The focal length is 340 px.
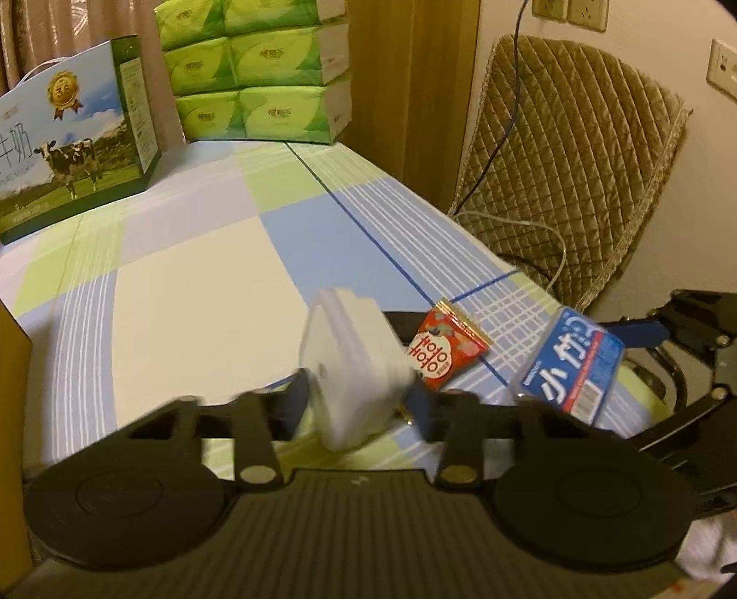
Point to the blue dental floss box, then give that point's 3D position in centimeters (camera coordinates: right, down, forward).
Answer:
[571, 364], at (11.6, 3.9, 15.9)

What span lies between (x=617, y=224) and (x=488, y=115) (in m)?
0.35

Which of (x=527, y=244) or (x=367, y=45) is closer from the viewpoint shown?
(x=367, y=45)

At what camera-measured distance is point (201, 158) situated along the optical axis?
0.41 meters

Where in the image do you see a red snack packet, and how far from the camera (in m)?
(445, 350), 0.185 m

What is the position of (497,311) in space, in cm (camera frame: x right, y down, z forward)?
(9.8, 1.3, 23.0)

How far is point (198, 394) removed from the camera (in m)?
0.18

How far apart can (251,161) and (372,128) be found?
0.33 meters

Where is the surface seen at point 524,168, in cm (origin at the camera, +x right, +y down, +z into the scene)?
(33.6, -25.2, 61.0)

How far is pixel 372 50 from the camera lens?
0.52 metres

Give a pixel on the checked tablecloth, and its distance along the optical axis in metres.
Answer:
(194, 295), 0.237 metres

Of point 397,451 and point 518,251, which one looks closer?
point 397,451

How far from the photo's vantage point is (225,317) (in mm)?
223

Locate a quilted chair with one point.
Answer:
(576, 161)

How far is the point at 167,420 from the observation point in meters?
0.08

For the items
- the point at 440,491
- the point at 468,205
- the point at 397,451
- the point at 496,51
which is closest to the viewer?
the point at 440,491

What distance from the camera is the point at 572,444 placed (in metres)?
0.06

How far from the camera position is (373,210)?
31.5 centimetres

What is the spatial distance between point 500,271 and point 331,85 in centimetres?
31.1

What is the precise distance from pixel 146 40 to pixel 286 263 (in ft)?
1.44

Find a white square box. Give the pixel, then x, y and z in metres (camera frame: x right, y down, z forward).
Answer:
(355, 364), at (-0.001, 0.027, 0.129)

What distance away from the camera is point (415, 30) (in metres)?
0.53
